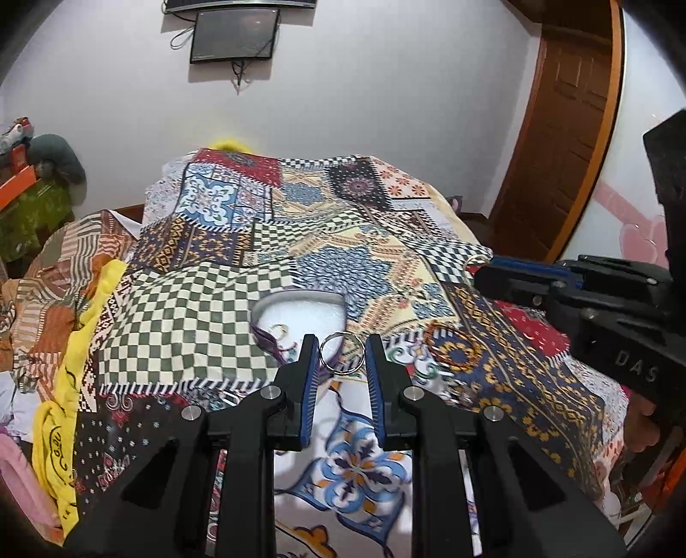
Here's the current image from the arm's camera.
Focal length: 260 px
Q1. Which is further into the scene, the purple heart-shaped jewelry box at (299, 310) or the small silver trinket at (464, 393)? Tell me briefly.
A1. The purple heart-shaped jewelry box, by depth.

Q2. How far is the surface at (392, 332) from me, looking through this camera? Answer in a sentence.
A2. It's about 25.4 cm away.

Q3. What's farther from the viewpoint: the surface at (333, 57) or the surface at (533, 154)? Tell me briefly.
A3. Probably the surface at (533, 154).

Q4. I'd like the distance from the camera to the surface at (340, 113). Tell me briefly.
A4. Somewhere near 124.2 cm.

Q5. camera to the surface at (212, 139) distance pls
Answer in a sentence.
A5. That's 109.5 cm.

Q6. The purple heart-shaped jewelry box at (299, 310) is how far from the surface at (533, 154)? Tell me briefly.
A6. Around 214.3 cm, point to point.

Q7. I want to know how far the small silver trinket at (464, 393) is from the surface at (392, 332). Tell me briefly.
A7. Straight line: 9.3 cm.

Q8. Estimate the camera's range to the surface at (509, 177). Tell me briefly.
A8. Somewhere near 174.0 cm.

